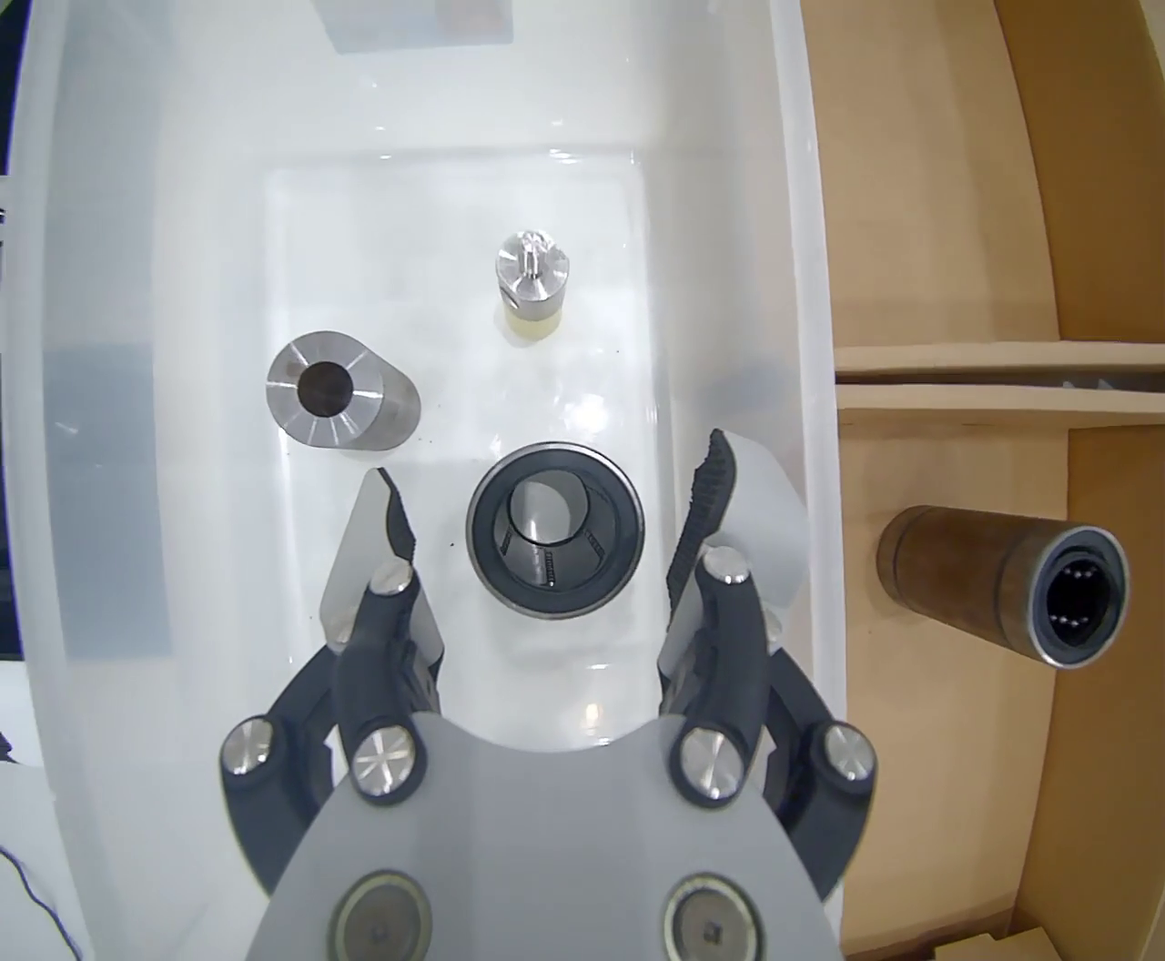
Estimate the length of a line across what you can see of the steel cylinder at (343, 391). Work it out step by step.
Real size ≈ 3.7 cm
Edges: (340, 448), (346, 335)
Size in pixels = √((346 − 340)² + (448 − 335)²) = 113 px
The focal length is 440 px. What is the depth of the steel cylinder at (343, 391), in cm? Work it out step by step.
Distance from the camera = focal length × real size / size in pixels = 440 × 3.7 / 113 = 14.4 cm
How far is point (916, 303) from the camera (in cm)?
20.6
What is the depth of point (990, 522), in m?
0.163
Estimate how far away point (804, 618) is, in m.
0.106
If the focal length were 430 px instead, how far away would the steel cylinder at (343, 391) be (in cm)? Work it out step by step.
Distance from the camera = focal length × real size / size in pixels = 430 × 3.7 / 113 = 14.1 cm
